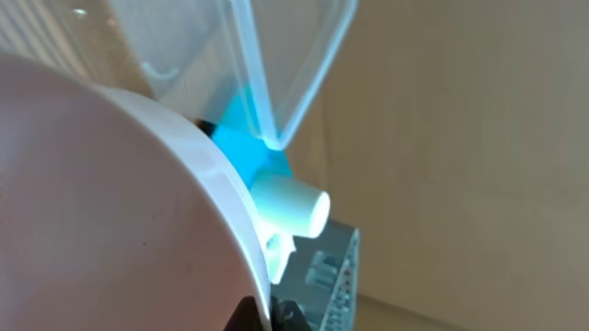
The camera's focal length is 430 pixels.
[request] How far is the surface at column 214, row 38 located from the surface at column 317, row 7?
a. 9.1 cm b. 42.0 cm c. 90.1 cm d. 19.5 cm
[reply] a
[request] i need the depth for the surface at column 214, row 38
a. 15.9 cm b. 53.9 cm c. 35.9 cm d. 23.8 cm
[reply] c
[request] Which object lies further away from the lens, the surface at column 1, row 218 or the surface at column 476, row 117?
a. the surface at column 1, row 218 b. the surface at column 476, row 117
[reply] b
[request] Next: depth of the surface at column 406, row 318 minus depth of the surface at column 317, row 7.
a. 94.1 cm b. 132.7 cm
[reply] a
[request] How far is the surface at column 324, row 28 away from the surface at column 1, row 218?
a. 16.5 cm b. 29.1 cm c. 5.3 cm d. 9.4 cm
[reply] b
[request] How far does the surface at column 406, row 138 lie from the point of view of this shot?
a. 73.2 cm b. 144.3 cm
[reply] a
